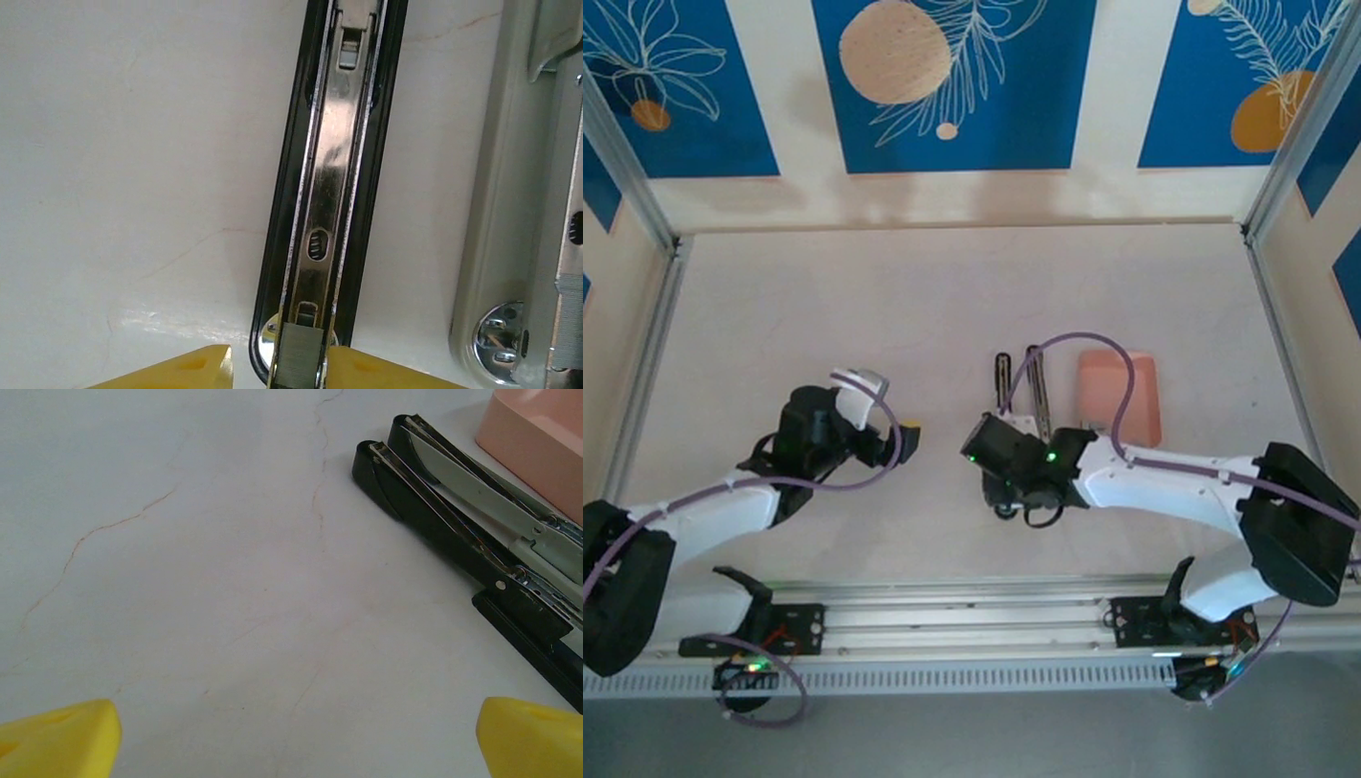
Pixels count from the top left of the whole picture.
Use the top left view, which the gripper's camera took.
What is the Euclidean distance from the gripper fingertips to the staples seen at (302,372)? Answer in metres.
Approx. 0.017 metres.
